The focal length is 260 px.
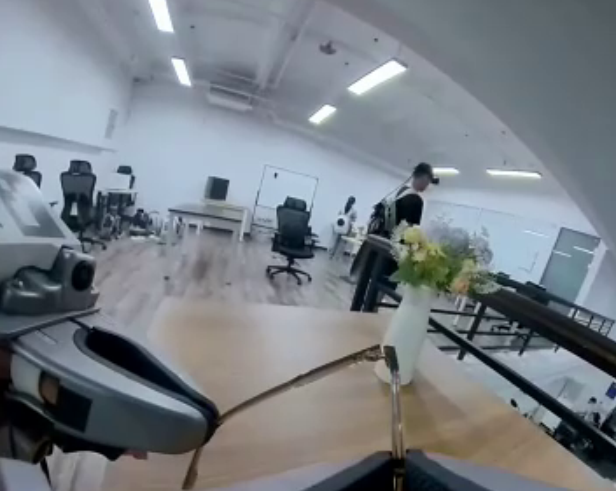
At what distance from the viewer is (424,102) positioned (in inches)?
156.06

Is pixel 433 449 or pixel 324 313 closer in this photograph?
pixel 433 449

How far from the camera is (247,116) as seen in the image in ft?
19.800

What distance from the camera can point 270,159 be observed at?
20.334 feet

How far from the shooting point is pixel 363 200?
621.4 centimetres

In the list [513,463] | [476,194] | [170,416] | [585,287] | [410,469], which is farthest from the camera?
[476,194]

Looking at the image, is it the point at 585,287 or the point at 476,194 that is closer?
the point at 585,287

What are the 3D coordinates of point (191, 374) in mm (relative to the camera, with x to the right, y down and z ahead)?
(-221, 215, 448)

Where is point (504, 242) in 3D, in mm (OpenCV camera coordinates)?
(3846, -286, 4392)

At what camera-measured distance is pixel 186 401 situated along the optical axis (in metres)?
0.125

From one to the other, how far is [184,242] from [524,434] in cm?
547.5

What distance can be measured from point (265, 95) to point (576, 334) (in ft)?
20.948

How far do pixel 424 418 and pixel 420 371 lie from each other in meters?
0.192

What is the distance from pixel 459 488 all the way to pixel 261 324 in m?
0.683

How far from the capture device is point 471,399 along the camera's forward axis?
18.02 inches

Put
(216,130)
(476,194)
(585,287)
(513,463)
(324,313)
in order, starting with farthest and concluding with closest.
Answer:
(216,130) > (476,194) > (585,287) > (324,313) > (513,463)

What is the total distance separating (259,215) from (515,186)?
5.470 m

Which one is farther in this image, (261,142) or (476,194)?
(261,142)

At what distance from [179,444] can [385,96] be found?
5131 mm

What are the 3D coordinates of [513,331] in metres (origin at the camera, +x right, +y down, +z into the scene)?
(2.569, 0.985, 2.528)

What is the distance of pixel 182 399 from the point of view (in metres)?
0.126

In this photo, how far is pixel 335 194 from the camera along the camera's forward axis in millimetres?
6253

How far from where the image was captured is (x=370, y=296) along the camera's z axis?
1.453 metres
